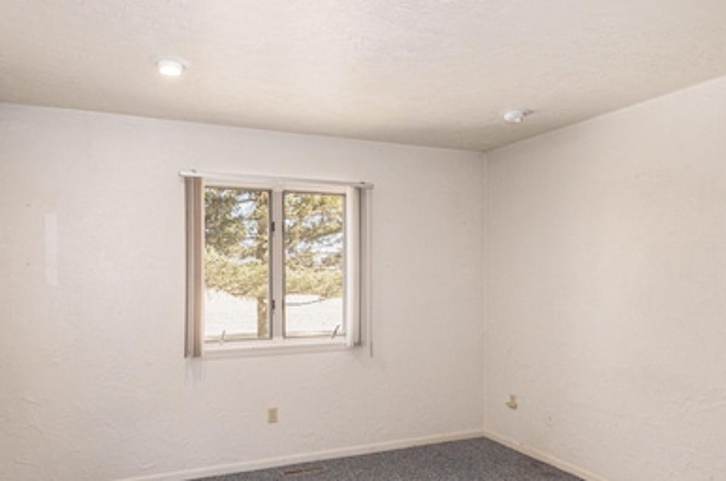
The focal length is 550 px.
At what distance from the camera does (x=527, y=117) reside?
3640mm

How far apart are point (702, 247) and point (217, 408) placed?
3.06m

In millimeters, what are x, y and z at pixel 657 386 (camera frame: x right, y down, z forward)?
(1693, 848, 3134)

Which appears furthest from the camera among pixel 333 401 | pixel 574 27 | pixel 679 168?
pixel 333 401

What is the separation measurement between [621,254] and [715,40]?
4.37ft

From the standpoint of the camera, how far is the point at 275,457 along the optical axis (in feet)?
12.2

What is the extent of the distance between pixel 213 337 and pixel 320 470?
119 cm

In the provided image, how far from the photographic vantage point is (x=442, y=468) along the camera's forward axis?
146 inches

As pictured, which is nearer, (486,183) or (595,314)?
(595,314)

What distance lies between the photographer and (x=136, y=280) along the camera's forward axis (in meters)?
3.46

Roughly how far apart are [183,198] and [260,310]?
37.0 inches

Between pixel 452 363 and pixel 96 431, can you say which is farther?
pixel 452 363

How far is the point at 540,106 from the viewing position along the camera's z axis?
3417mm

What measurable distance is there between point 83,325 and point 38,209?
74 centimetres

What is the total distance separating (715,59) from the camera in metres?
2.70

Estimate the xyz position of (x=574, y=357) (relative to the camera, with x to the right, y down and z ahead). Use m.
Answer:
(1.43, 0.81, 3.70)

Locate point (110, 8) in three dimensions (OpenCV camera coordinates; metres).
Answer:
(-0.96, -0.86, 2.16)

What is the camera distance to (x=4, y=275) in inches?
124

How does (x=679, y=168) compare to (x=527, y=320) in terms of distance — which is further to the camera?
(x=527, y=320)

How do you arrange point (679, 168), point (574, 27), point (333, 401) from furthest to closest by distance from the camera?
point (333, 401) > point (679, 168) > point (574, 27)

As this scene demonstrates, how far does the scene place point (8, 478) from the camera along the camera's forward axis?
305cm

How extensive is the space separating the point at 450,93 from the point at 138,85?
1.68 m

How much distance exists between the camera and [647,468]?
10.3ft
